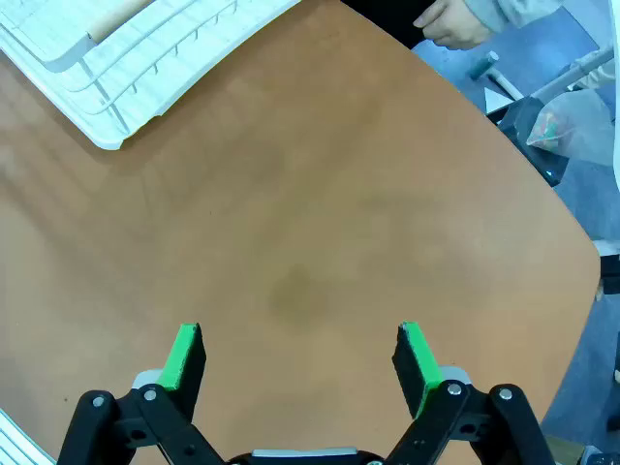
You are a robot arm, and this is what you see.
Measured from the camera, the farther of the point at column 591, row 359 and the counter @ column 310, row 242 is the point at column 591, row 359.
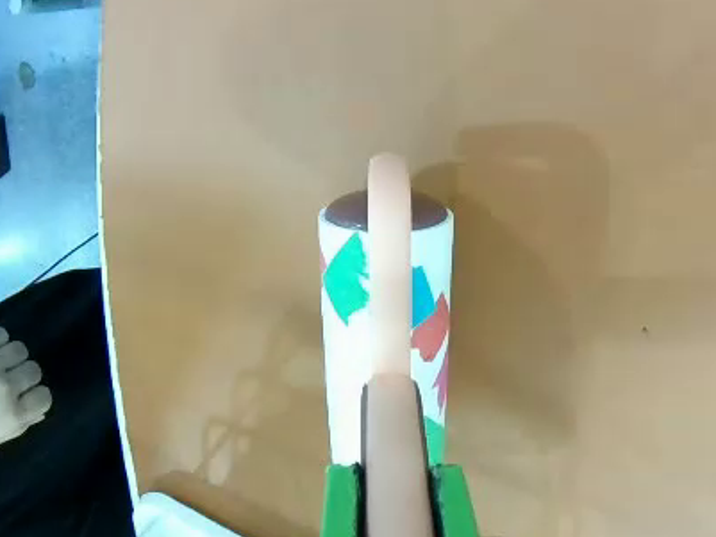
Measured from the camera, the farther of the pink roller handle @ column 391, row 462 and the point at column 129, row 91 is the point at column 129, row 91.
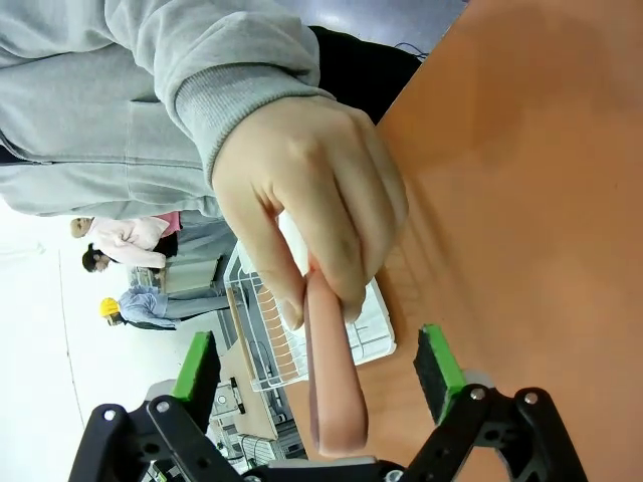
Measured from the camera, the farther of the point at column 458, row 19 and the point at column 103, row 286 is the point at column 103, row 286.
